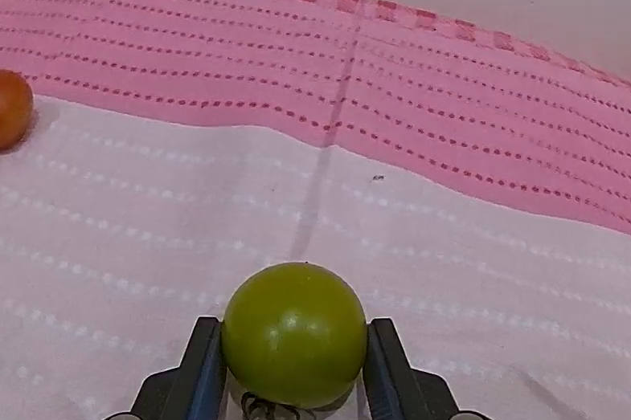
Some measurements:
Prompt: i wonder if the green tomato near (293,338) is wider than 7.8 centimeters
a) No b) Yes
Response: a)

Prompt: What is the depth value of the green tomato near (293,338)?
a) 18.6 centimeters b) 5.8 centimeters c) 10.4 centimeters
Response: c)

